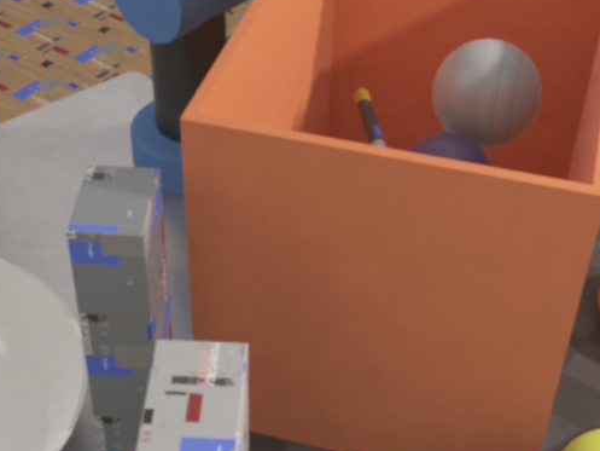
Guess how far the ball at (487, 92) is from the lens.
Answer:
roughly 26 inches
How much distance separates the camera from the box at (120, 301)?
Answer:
roughly 21 inches
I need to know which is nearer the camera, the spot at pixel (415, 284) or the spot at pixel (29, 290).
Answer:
the spot at pixel (415, 284)
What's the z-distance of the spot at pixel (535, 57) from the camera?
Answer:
roughly 31 inches
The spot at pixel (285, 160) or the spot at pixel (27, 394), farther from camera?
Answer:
the spot at pixel (27, 394)
